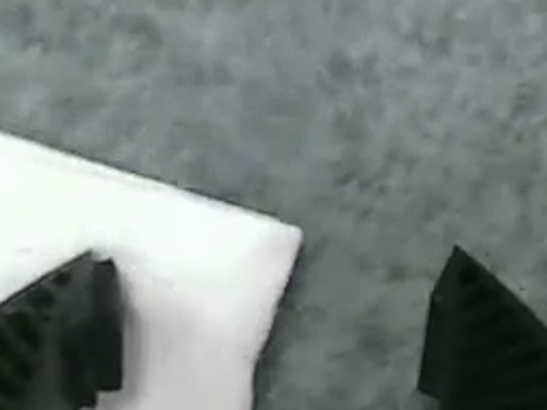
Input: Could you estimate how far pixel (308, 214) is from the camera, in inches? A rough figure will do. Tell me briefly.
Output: In this image, the depth of pixel (308, 214) is roughly 5in.
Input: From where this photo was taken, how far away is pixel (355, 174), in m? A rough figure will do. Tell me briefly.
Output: Pixel (355, 174) appears at a camera distance of 0.13m.
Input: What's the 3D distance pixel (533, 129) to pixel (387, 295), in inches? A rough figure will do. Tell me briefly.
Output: The straight-line distance between pixel (533, 129) and pixel (387, 295) is 1in.
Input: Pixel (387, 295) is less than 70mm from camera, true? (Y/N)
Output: N
